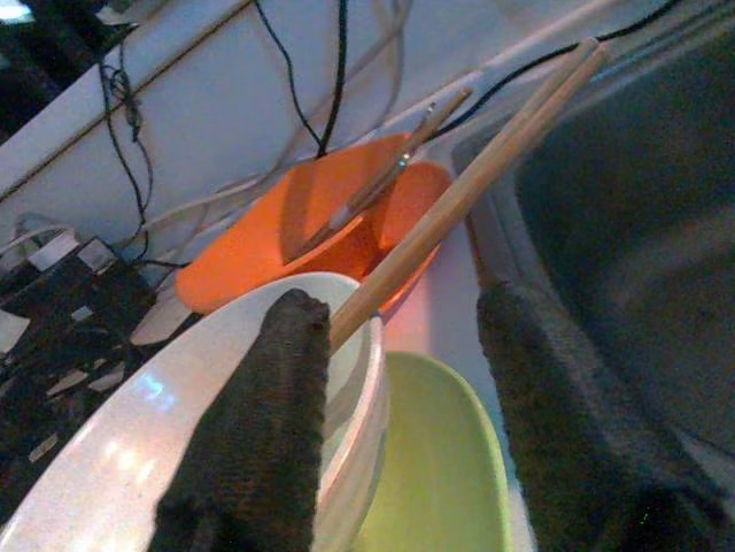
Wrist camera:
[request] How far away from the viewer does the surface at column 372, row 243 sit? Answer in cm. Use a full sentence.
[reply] Judging by eye, the surface at column 372, row 243 is 31.3 cm from the camera.
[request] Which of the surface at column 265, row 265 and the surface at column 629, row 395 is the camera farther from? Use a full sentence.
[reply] Looking at the surface at column 265, row 265 and the surface at column 629, row 395, the one further back is the surface at column 265, row 265.
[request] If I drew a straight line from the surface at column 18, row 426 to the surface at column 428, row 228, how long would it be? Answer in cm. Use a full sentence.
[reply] From the surface at column 18, row 426 to the surface at column 428, row 228 it is 37.5 cm.
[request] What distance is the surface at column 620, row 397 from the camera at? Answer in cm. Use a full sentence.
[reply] From the lens, the surface at column 620, row 397 is about 6.2 cm away.
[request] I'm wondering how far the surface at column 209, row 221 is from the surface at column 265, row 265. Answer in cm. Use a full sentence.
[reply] A string stretched from the surface at column 265, row 265 to the surface at column 209, row 221 would measure 20.5 cm.
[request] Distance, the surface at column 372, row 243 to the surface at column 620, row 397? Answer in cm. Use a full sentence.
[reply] From the surface at column 372, row 243 to the surface at column 620, row 397 it is 25.6 cm.
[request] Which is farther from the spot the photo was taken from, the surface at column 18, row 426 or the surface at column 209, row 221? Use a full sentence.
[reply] Of the surface at column 18, row 426 and the surface at column 209, row 221, the one with the larger depth is the surface at column 209, row 221.
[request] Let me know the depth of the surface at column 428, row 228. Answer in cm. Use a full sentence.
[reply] The z-distance from the camera to the surface at column 428, row 228 is 13.1 cm.
